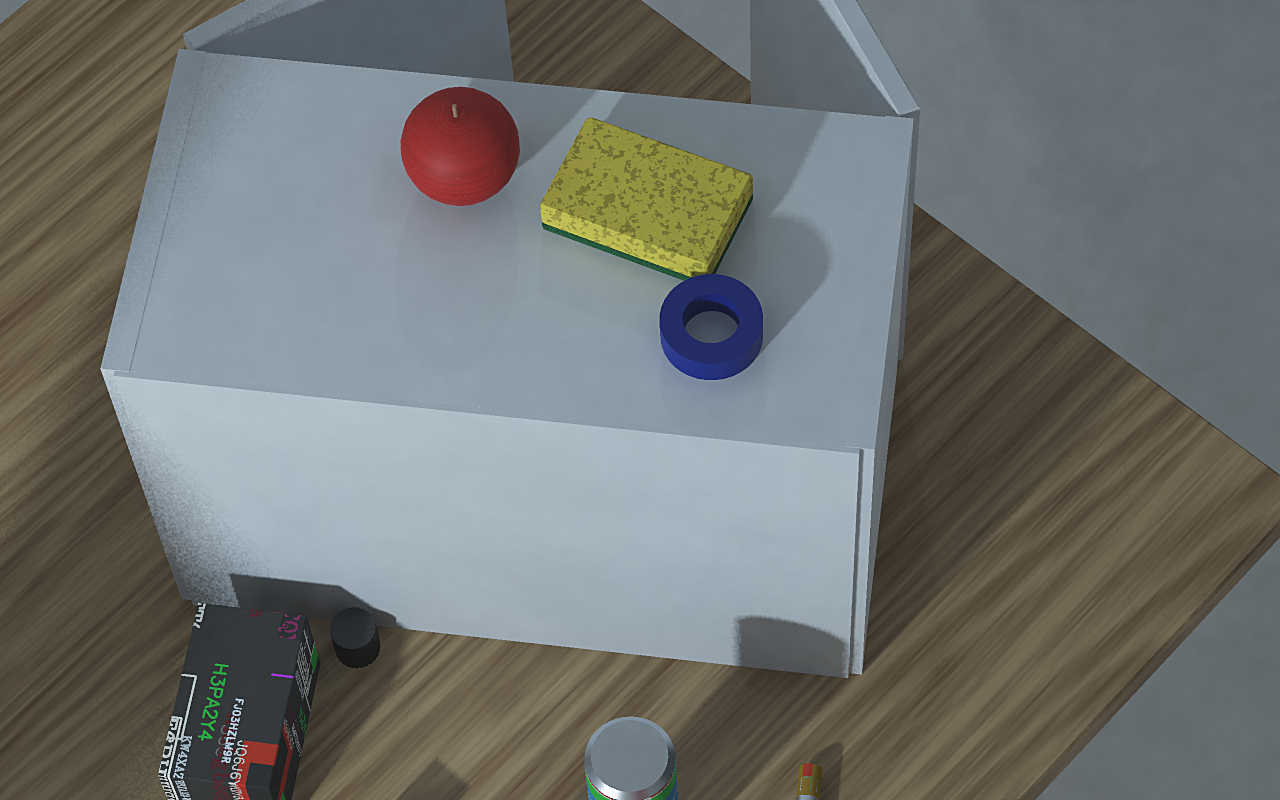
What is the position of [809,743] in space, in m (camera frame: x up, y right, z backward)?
(-0.214, 0.105, -2.104)

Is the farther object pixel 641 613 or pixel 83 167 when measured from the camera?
pixel 83 167

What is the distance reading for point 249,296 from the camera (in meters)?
1.93

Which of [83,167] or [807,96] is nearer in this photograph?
[807,96]

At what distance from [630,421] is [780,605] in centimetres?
22.2

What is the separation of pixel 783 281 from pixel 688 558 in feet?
0.63

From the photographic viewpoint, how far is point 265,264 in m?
1.94

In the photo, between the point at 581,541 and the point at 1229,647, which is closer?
the point at 581,541

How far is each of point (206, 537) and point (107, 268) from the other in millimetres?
294

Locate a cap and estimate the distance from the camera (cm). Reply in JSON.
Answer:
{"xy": [355, 637], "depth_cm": 211.8}

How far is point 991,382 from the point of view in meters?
2.22

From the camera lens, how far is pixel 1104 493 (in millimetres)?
2182

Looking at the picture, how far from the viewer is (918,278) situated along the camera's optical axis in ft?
7.43

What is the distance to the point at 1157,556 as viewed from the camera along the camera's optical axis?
215.9 centimetres

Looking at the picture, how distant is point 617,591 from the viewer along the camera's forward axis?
206.0 cm

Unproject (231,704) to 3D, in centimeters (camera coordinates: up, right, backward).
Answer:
(-18.5, -24.8, -205.1)

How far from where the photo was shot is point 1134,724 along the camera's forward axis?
9.108ft

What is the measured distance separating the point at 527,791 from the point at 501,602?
0.12 meters
